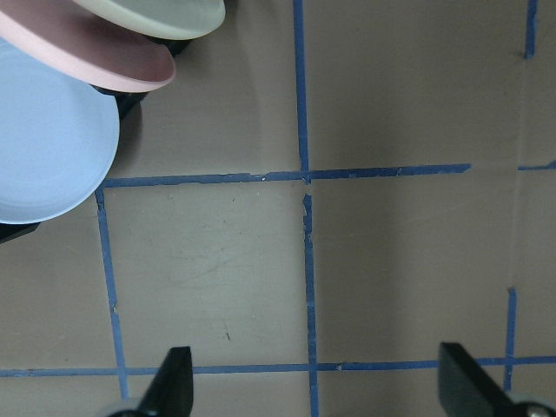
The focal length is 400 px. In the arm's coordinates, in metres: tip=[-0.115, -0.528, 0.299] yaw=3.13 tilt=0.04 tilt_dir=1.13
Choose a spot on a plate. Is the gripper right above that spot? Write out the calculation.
Plate: pixel (58, 123)
Where the gripper would land: (296, 220)
Gap right in the image ≈ -0.254 m
Gap up in the image ≈ 0.115 m
Image right, in the arm's axes = (cos(yaw), sin(yaw)) = (cos(3.13), sin(3.13)) = (-1.000, 0.012)
Image up, in the arm's axes = (-sin(yaw), cos(yaw)) = (-0.012, -1.000)
Move = gap right · image right + gap up · image up = -0.254 · (-1.000, 0.012) + 0.115 · (-0.012, -1.000) = (0.253, -0.118) m
Goal = tip + move = (-0.115, -0.528) + (0.253, -0.118) = (0.138, -0.646) m
Length of the move = √(0.253² + (-0.118)²) = 0.279 m
Lined up (within 0.02 m)? 0.279 ≥ 0.02, so no
